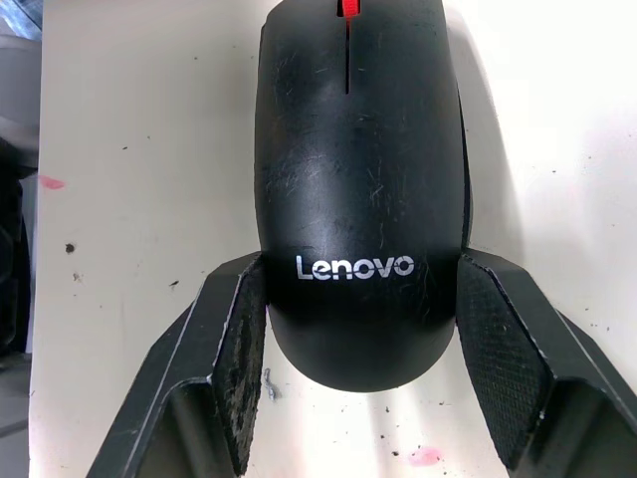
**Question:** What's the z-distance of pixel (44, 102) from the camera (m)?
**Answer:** ~0.149 metres

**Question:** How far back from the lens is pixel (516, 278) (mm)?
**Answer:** ~72 millimetres

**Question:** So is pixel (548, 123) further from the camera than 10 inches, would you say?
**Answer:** No

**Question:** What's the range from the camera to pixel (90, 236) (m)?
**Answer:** ~0.139 metres

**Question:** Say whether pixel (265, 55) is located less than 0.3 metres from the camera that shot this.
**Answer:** Yes

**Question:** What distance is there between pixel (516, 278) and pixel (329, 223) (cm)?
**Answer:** ~3.9 centimetres

